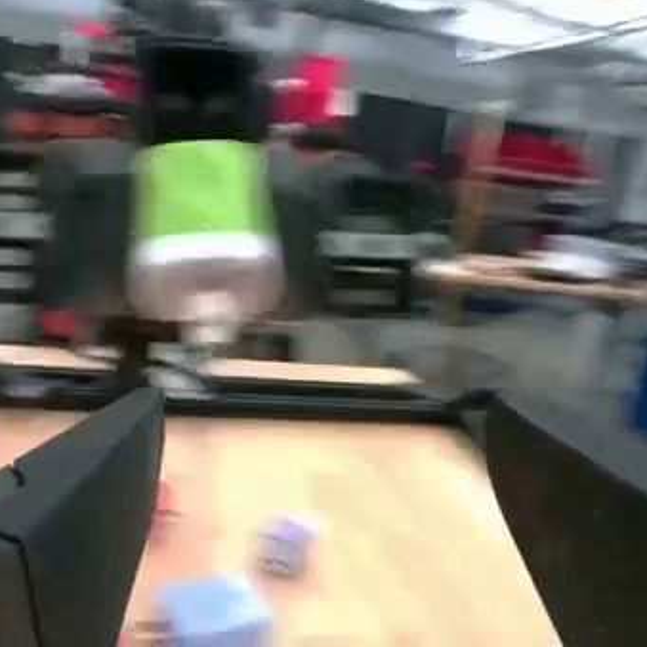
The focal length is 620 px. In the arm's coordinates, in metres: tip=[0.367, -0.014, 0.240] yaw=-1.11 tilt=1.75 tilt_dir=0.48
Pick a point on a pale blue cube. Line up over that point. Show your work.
Pale blue cube: pixel (212, 609)
Spot straight below the gripper: below the picture
Error right in the picture ~ -0.019 m
Error up in the picture ~ 0.214 m
Picture right, in the arm's axes = (cos(yaw), sin(yaw)) = (cos(-1.11), sin(-1.11)) = (0.445, -0.896)
Picture up, in the arm's axes = (-sin(yaw), cos(yaw)) = (0.896, 0.445)
Move = error right * picture right + error up * picture up = -0.019 * (0.445, -0.896) + 0.214 * (0.896, 0.445) = (0.183, 0.112) m
Target = tip + move = (0.367, -0.014) + (0.183, 0.112) = (0.550, 0.098) m
Length of the move = sqrt(0.183**2 + 0.112**2) = 0.215 m
Lined up before moving (within 0.02 m)? 0.215 >= 0.02, so no
